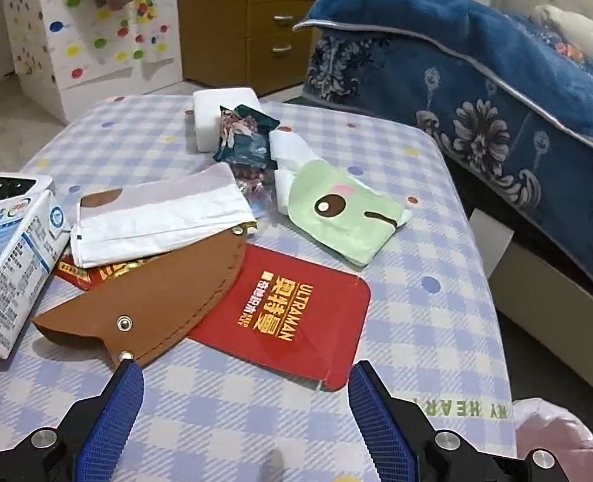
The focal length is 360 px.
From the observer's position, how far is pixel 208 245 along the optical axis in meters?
0.224

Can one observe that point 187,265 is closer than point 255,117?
Yes

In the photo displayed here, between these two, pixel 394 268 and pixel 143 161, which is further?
pixel 143 161

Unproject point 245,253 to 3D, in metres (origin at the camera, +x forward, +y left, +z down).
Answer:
(0.234, 0.033, 0.008)

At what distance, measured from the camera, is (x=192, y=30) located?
4.494 ft

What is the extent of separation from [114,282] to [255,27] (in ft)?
4.423

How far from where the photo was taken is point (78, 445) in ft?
0.190

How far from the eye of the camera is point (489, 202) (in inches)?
20.77

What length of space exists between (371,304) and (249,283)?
7.7 centimetres

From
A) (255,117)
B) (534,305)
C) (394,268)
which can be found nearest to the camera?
(394,268)

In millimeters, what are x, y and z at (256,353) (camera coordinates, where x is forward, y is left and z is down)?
(184, 20, 59)

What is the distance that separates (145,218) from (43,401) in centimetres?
13.4

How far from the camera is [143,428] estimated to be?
147mm

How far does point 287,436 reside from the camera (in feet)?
0.513

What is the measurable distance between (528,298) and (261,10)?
1.283m

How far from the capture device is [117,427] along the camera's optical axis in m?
0.077

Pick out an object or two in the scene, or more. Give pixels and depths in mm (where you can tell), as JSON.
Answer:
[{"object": "brown leather sheath", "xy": [153, 300], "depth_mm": 186}, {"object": "bed", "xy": [535, 71]}, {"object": "white napkin", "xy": [159, 223], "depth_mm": 226}, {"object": "green pouch", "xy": [335, 212], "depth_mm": 264}, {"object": "pink-lined bin", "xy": [558, 452]}, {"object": "dark snack wrapper", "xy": [247, 135], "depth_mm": 292}]

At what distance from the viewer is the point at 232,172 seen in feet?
0.923
